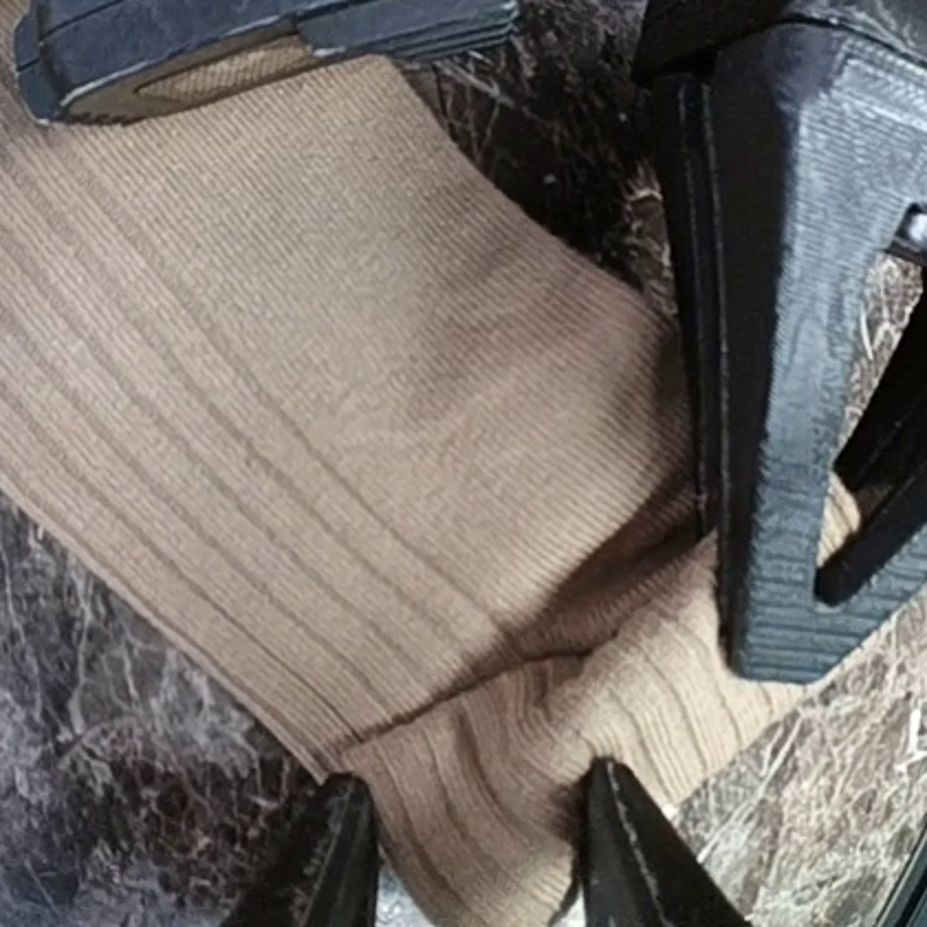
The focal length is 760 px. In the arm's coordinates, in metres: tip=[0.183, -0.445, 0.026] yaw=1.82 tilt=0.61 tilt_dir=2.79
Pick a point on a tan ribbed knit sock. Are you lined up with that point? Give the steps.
Tan ribbed knit sock: at (340, 419)
Going straight down, the gripper lands at: (478, 801)
Gap right in the picture: about -0.016 m
Gap up in the picture: about 0.051 m
Picture right, in the arm's axes = (cos(yaw), sin(yaw)) = (cos(1.82), sin(1.82)) = (-0.247, 0.969)
Picture up, in the arm's axes = (-sin(yaw), cos(yaw)) = (-0.969, -0.247)
Move = gap right * picture right + gap up * picture up = -0.016 * (-0.247, 0.969) + 0.051 * (-0.969, -0.247) = (-0.045, -0.028) m
Target = tip + move = (0.183, -0.445) + (-0.045, -0.028) = (0.138, -0.473) m
Distance to move = sqrt((-0.045)^2 + (-0.028)^2) = 0.053 m
Lined up (within 0.02 m)? 0.053 >= 0.02, so no
